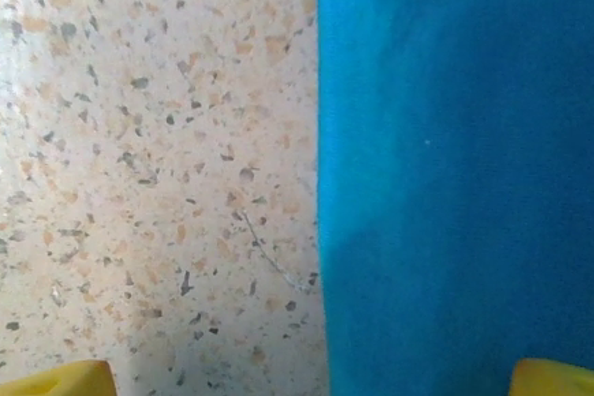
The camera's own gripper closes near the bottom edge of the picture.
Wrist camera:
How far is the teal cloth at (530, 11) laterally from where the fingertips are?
Right 0.041m
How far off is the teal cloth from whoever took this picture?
Around 0.099m
